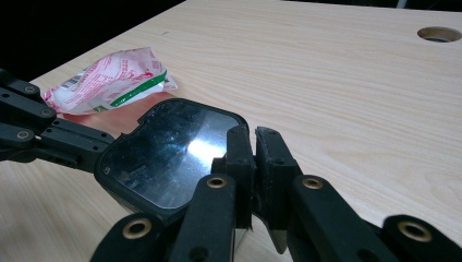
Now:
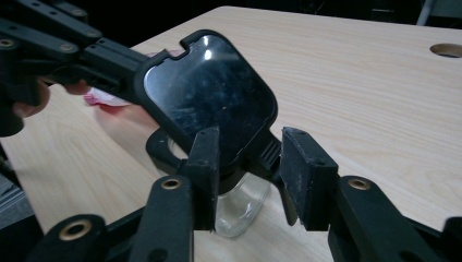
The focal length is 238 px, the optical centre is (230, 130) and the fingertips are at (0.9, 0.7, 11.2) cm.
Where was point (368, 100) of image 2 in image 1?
[358, 94]
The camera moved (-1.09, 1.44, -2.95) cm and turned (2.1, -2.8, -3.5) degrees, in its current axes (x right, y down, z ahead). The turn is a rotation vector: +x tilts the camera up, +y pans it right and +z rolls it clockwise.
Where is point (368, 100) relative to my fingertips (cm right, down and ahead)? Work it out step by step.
Same point in image 1: (358, 94)
Lens distortion: small
Without the rotation = (358, 94) rotated by (-2.1, 2.8, 3.5) degrees = (375, 110)
Parallax in y = 110 - 100 = 10 px
Pixels from centre = 110 - 130 = -20 px
Depth = (focal length * move down - pixels from centre * move ahead) / parallax = (238 * 1.44 - (-20) * (-2.95)) / 10 = (342.72 - 59) / 10 = 283.72 / 10 = 28.4 cm
Right of the camera = (x - centre x) * depth / focal length = (368 - 230) * 28.4 / 238 = 16.5 cm
Down from the camera = (y - centre y) * depth / focal length = (100 - 130) * 28.4 / 238 = -3.6 cm
From the fingertips = (right, down, depth) - fingertips = (16.5, -3.6, 28.4) - (0.9, 0.7, 11.2) = (15.6, -4.3, 17.2) cm
Would closing now pinch that exact spot? no
